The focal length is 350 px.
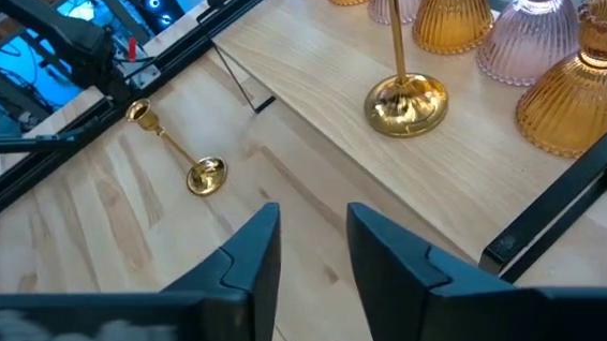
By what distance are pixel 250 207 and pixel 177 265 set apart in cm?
12.2

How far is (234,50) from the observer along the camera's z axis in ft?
1.36

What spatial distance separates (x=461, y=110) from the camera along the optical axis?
27.9 cm

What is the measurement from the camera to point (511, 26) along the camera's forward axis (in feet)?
0.84

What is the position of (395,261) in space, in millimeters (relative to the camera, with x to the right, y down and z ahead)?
(19, 18, 72)

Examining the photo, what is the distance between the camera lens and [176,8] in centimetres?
211.7

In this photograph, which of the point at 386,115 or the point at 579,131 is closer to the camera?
the point at 579,131

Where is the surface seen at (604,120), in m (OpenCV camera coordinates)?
(0.182, -0.030, 0.217)

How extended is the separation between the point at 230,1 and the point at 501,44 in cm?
62.3

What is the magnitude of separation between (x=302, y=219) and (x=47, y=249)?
43.0cm

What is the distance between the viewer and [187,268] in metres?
0.45

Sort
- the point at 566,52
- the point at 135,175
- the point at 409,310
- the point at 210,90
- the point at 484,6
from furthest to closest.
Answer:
the point at 210,90 → the point at 135,175 → the point at 484,6 → the point at 566,52 → the point at 409,310

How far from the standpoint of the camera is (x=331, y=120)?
31.3 cm

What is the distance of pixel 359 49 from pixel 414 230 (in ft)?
0.66

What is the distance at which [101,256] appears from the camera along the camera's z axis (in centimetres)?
50.0

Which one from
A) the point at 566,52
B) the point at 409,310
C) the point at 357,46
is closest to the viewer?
the point at 409,310

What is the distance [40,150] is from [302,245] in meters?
0.53

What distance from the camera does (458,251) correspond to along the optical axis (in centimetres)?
23.2

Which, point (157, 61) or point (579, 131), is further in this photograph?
point (157, 61)

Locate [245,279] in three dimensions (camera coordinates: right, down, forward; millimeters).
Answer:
(-10, 19, 62)

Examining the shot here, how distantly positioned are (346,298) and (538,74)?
0.878 ft

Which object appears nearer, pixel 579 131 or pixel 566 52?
pixel 579 131

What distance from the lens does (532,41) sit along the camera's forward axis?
0.829 ft
